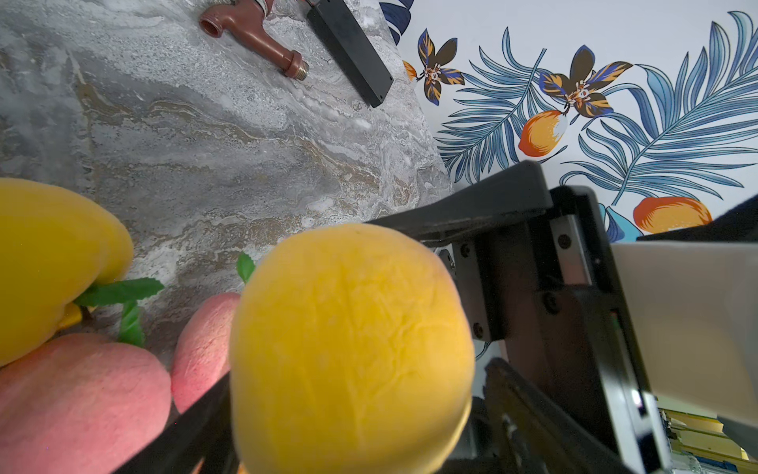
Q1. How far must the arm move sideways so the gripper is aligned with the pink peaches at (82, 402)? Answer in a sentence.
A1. The side-to-side move that centers the gripper on the pink peaches at (82, 402) is 13.3cm to the left.

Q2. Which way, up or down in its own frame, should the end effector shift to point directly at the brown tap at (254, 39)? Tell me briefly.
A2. You'd move up.

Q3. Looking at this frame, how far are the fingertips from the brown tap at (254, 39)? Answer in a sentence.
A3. The distance separating the brown tap at (254, 39) from the fingertips is 30.8cm.

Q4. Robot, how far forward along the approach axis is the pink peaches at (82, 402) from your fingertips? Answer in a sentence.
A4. In the gripper's forward direction, the gap from the tips to the pink peaches at (82, 402) measures 1.1cm.

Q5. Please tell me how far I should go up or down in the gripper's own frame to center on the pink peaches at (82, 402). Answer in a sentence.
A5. In the end effector frame, the vertical misalignment between the approach axis and the pink peaches at (82, 402) is 3.5cm down.

